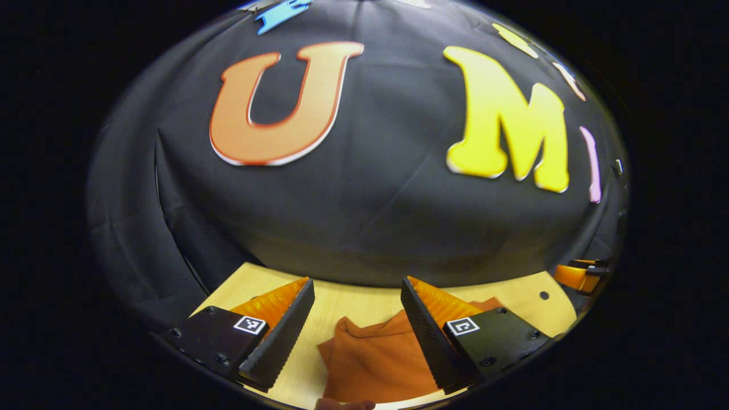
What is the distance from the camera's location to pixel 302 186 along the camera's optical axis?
0.990 ft

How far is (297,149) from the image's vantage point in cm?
28.0

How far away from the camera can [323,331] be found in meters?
0.283

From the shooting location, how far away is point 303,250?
37.4 cm

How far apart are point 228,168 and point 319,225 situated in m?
0.237

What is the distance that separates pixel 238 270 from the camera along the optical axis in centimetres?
42.5

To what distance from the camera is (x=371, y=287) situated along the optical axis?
1.417ft

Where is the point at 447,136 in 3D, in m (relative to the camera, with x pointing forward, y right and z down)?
(0.259, 0.143, -0.137)

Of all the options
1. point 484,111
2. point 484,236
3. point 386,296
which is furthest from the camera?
point 386,296

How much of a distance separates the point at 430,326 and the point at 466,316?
2.3 cm

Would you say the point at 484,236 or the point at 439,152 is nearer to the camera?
the point at 439,152

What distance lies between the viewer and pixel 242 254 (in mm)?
451

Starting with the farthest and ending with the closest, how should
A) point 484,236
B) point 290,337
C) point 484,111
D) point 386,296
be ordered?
point 386,296 → point 484,236 → point 484,111 → point 290,337

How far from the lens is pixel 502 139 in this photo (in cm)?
24.6

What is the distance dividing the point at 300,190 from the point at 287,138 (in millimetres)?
109

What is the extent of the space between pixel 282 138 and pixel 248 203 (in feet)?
0.534

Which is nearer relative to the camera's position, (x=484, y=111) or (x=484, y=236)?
(x=484, y=111)

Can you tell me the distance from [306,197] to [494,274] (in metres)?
0.540

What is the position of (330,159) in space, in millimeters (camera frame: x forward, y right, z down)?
(284, -53, -91)

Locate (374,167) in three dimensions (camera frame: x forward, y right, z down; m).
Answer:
(0.284, 0.019, -0.076)

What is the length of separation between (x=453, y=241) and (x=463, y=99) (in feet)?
1.027

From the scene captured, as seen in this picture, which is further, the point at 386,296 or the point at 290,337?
the point at 386,296

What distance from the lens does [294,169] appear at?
0.954ft
